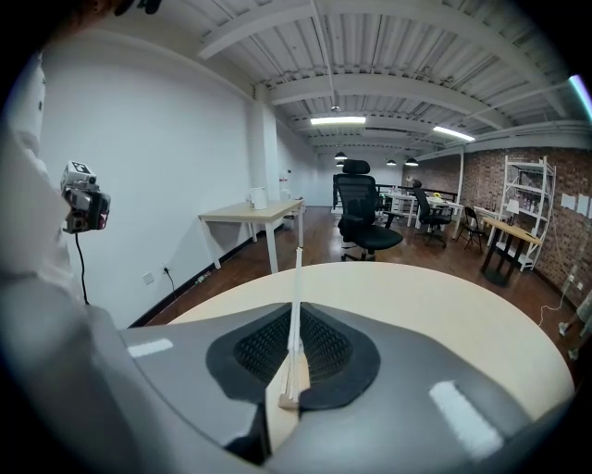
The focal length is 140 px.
farther object (the point at (262, 231) | the point at (196, 143)): point at (262, 231)
farther object (the point at (382, 276) | the point at (314, 143)): point at (314, 143)
farther object (the point at (237, 250) | the point at (352, 284)): point at (237, 250)
the point at (252, 219) z distance from camera (cm): 117
true distance the point at (314, 143) to the point at (196, 143) (cm): 508
line length the point at (382, 276) to the point at (237, 250) (cm): 211
